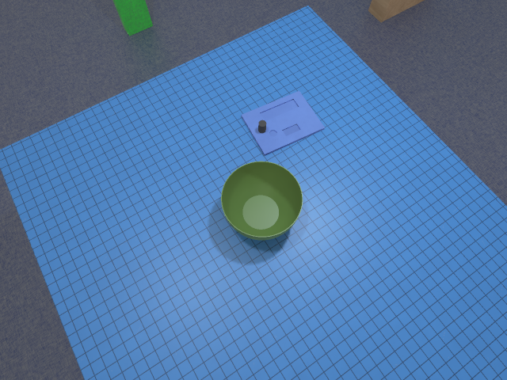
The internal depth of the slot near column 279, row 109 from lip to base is 0.4 centimeters.
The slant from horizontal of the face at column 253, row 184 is 51°.
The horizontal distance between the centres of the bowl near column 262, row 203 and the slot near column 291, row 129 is 24.7 centimeters.
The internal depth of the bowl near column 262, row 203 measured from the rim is 9.6 centimeters.
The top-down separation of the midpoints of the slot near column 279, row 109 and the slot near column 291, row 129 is 7.2 centimeters.
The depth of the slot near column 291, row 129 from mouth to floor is 0.4 centimeters.
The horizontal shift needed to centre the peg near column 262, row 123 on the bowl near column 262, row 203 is 23.1 centimeters.
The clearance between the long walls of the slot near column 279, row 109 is 3.1 centimeters.
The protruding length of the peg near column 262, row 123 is 3.2 centimeters.
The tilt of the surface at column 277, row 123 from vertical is 90°.
